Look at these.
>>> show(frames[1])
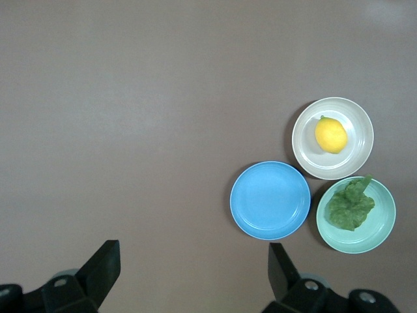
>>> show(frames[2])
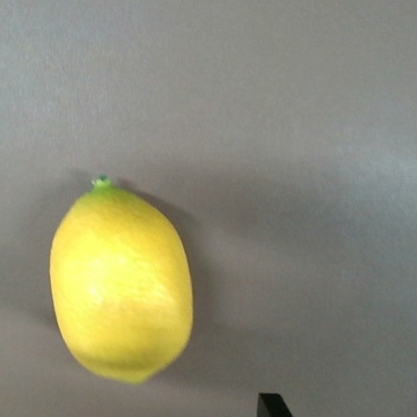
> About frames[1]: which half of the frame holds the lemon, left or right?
right
